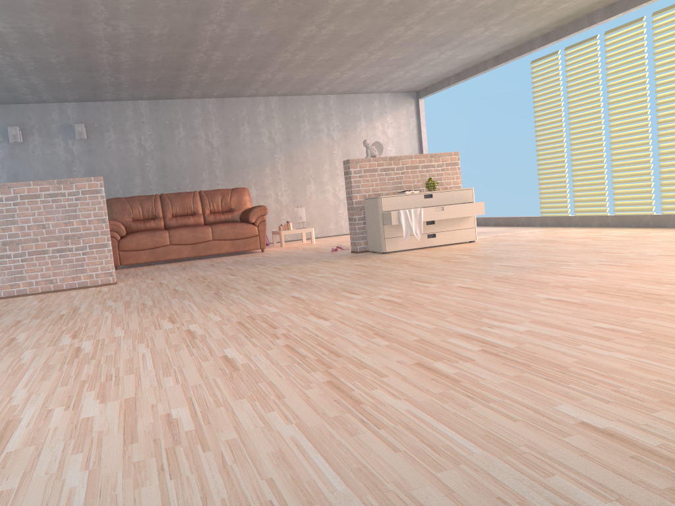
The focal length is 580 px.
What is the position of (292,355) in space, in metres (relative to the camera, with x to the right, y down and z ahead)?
(-0.18, 0.41, 2.33)

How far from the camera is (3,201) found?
5358 mm

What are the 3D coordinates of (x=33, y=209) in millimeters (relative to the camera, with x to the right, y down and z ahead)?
(-2832, -402, 5442)

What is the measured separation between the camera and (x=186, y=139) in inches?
370

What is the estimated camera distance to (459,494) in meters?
1.14

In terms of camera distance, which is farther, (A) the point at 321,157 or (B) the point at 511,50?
(A) the point at 321,157

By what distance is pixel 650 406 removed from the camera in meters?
1.48

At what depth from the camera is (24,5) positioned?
192 inches

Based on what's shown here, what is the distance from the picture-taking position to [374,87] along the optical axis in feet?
32.7

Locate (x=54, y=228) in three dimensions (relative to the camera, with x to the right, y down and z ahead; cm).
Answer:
(-267, -23, 551)

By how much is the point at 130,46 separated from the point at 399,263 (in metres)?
3.79

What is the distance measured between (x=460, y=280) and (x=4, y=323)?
3.06m

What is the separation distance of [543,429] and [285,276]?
378 cm

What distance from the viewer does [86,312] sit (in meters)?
4.04

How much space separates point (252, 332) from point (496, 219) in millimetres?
6754

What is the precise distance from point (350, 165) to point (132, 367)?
4.47 m

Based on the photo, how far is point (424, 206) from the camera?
633 centimetres

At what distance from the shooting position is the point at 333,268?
5299mm

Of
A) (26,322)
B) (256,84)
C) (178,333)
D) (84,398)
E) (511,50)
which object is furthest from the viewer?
(256,84)

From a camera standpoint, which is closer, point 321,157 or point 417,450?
point 417,450

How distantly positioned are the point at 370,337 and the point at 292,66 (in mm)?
6118

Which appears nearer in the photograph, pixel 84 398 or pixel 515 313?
pixel 84 398

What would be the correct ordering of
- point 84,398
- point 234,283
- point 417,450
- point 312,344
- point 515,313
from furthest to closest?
point 234,283, point 515,313, point 312,344, point 84,398, point 417,450
